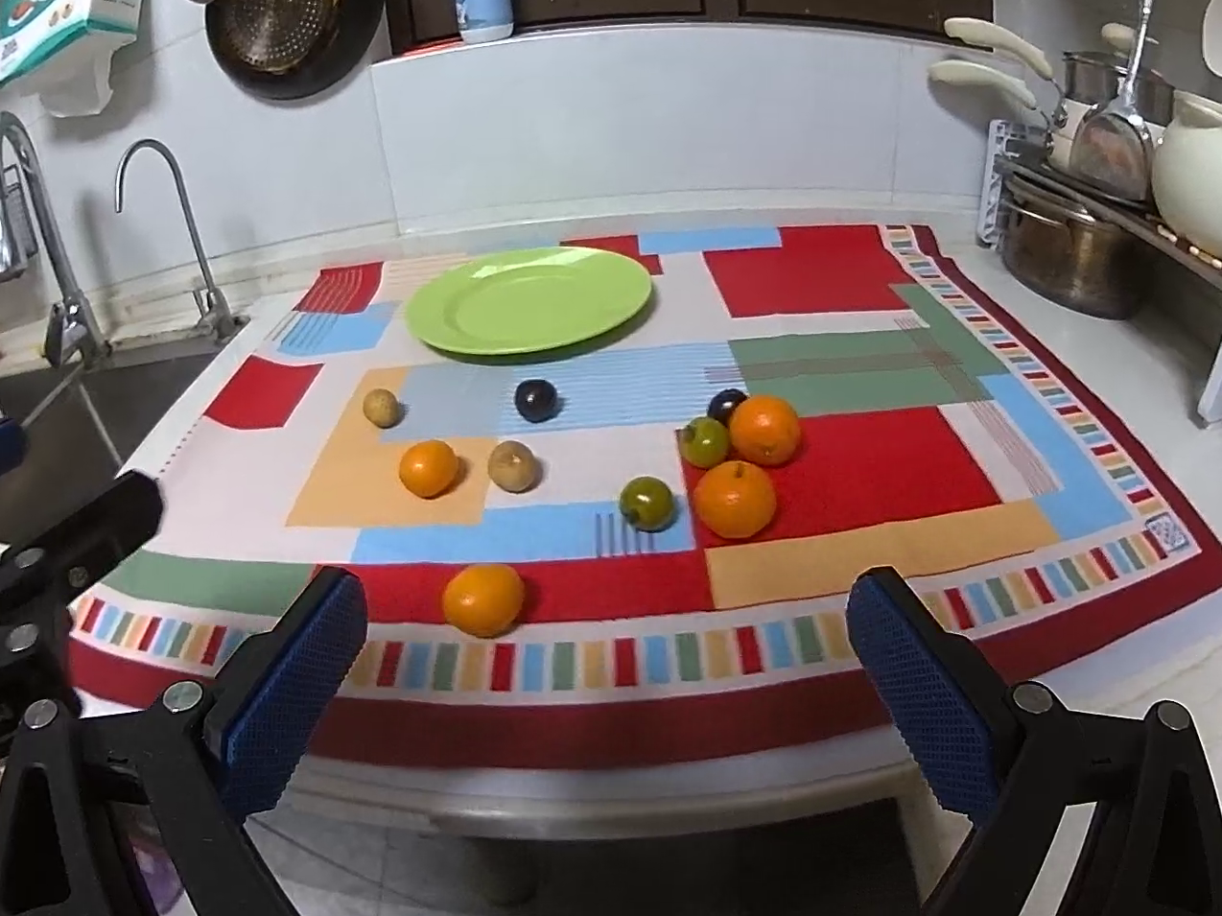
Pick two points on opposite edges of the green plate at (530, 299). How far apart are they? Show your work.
Physical span ≈ 21.9 cm
Edges: (406, 326), (653, 280)
Apparent span = √((653 − 406)² + (326 − 280)²) = 251 px
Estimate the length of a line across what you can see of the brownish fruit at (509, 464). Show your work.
Physical span ≈ 3.2 cm
Edges: (493, 448), (534, 489)
Apparent span = √((534 − 493)² + (489 − 448)²) = 58 px
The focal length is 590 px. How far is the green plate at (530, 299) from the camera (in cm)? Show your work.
Depth = focal length × physical span / apparent span = 590 × 21.9 / 251 = 51.5 cm
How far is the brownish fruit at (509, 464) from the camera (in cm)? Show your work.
Depth = focal length × physical span / apparent span = 590 × 3.2 / 58 = 32.6 cm
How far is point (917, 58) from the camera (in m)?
0.522
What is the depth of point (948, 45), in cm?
52.8
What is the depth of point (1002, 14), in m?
0.510
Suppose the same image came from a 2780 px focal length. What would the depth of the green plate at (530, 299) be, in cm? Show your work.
Depth = focal length × physical span / apparent span = 2780 × 21.9 / 251 = 242.6 cm
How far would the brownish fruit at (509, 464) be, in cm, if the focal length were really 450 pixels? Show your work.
Depth = focal length × physical span / apparent span = 450 × 3.2 / 58 = 24.8 cm
